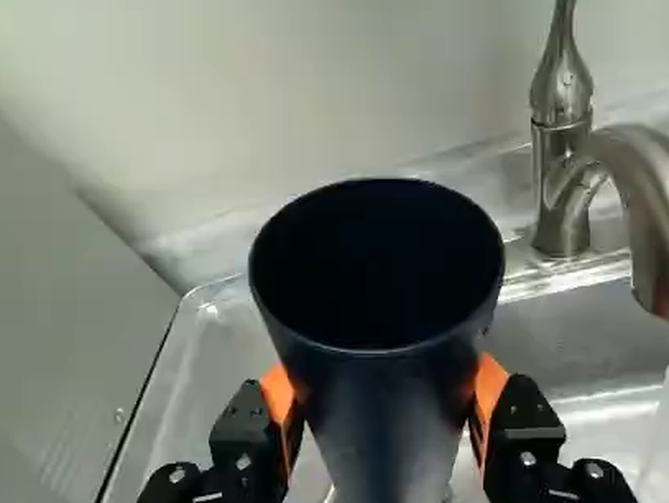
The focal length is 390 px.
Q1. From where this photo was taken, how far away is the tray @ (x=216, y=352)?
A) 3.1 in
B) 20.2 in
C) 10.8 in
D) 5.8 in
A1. B) 20.2 in

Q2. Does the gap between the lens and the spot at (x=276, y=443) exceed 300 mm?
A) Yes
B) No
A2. B) No

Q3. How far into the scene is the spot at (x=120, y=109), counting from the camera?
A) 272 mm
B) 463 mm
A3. B) 463 mm

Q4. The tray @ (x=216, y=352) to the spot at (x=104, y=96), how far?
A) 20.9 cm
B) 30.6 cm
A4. B) 30.6 cm

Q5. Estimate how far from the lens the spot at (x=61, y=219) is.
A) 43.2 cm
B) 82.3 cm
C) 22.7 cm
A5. A) 43.2 cm

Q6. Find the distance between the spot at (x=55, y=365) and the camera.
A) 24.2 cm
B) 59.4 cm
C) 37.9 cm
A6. C) 37.9 cm

